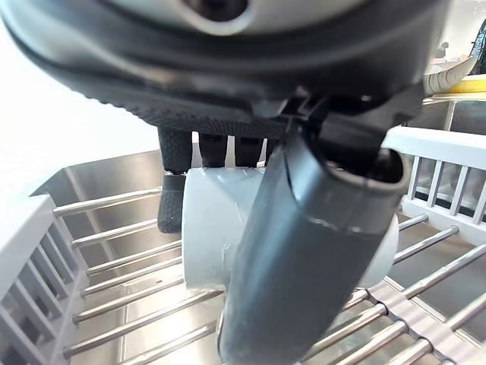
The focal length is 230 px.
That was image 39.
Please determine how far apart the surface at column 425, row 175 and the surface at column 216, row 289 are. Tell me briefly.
My estimate is 9.8 inches.
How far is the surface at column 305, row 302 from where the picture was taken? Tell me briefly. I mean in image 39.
Its depth is about 2.4 inches.
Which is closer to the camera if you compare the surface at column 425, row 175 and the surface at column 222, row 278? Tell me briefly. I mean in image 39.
That's the surface at column 222, row 278.
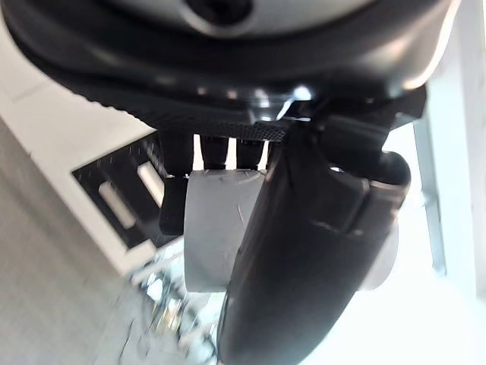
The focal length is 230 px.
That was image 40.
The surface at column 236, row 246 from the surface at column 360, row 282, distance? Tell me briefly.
That's roughly 2.0 inches.
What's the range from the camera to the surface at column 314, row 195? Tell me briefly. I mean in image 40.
2.1 inches or so.
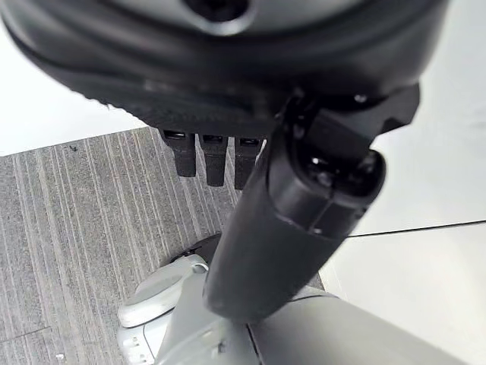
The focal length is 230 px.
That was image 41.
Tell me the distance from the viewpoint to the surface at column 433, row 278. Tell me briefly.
Depth: 11.2 inches.
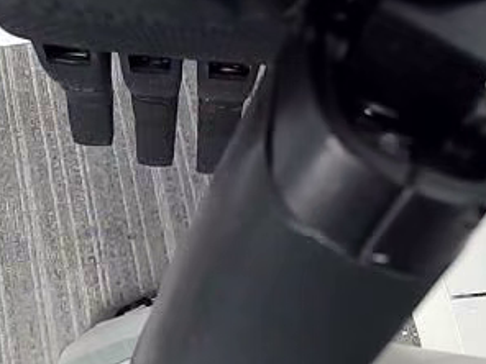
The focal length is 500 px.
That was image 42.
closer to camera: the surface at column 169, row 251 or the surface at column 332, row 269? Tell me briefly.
The surface at column 332, row 269 is closest.
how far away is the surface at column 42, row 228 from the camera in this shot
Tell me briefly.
Looks like 22.8 inches.
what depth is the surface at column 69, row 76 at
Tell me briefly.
Close to 4.6 inches.
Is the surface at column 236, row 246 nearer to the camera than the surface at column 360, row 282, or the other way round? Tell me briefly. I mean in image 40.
Should be the surface at column 360, row 282.
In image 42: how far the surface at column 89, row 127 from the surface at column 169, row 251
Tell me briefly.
Around 18.0 inches.
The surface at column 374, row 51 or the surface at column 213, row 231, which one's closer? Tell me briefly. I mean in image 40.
The surface at column 374, row 51 sits closer.
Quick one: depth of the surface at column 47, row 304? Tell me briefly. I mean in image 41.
About 20.3 inches from the camera.
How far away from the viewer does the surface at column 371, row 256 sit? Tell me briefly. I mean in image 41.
15.7 inches.
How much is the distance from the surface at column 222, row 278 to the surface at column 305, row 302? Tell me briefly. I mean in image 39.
roughly 1.9 inches
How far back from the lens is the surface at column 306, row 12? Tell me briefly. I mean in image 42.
2.2 inches or so.
